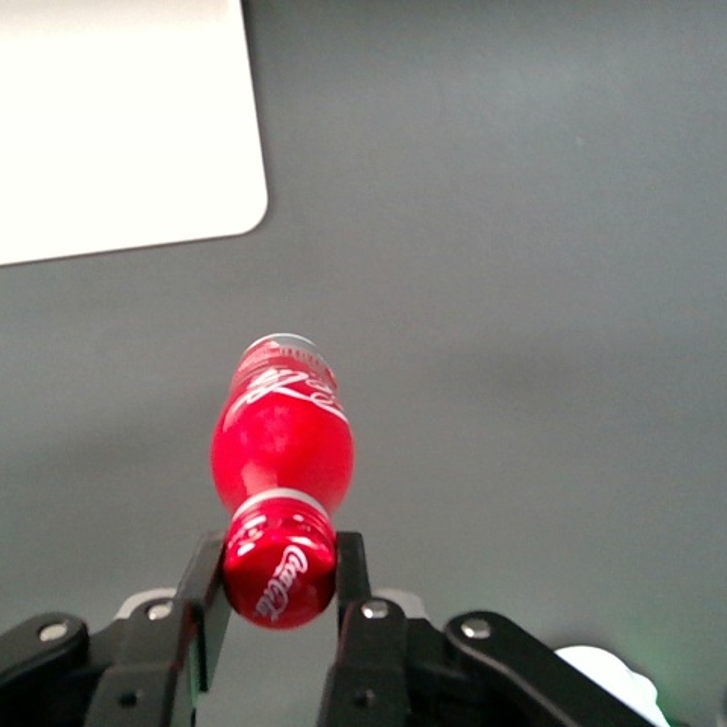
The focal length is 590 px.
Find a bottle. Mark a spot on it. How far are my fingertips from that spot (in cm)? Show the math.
Where the fingertips would meet: pixel (274, 565), depth ≈ 15.5 cm
Bottle: pixel (282, 453), depth ≈ 18.4 cm
Ahead = object depth - fingertip depth = 18.4 - 15.5 = 2.9 cm
Right of the fingertips ≈ 0.1 cm
Down from the fingertips ≈ -2.5 cm
Distance = √(ahead² + right² + down²) = √(2.9² + 0.1² + (-2.5)²) = 3.8 cm
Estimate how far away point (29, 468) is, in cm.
62.7
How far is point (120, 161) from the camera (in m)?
0.56
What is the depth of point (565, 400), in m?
0.63
